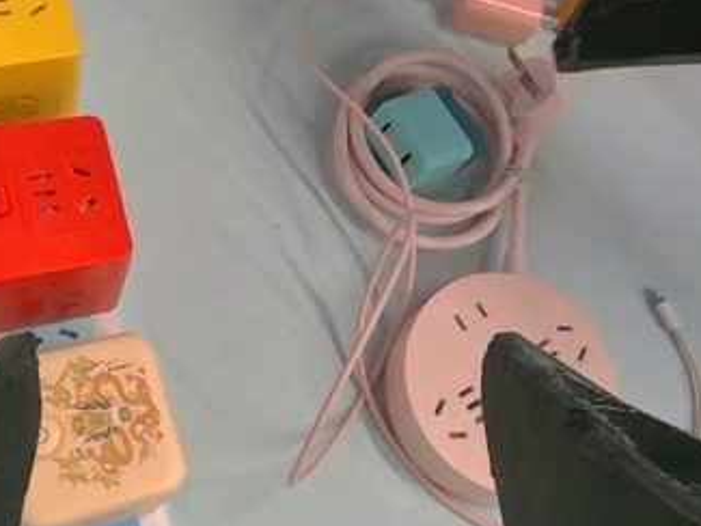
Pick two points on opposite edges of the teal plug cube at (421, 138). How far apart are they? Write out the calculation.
True span ~ 4.9 cm
Edge pixels: (384, 101), (456, 173)
Apparent span = sqrt((456 - 384)**2 + (173 - 101)**2) = 102 px
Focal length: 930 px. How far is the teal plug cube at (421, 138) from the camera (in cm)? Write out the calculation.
Depth = focal length * true span / apparent span = 930 * 4.9 / 102 = 44.7 cm
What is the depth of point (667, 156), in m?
0.507
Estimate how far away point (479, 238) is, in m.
0.455
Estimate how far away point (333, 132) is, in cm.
45.7
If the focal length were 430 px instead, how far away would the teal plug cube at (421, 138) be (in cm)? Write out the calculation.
Depth = focal length * true span / apparent span = 430 * 4.9 / 102 = 20.7 cm
